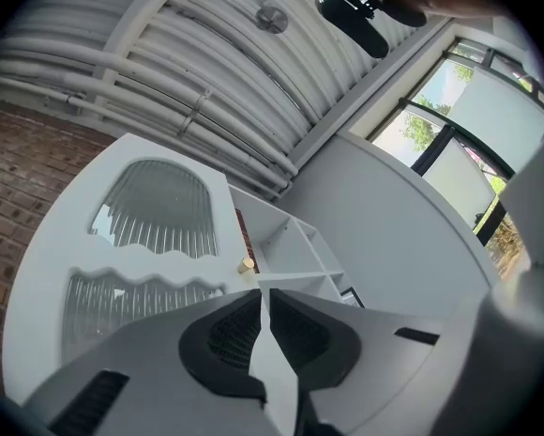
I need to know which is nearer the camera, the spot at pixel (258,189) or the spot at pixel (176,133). the spot at pixel (176,133)
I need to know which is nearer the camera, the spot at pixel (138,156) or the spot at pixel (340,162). the spot at pixel (138,156)
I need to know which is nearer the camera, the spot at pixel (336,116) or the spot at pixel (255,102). the spot at pixel (255,102)
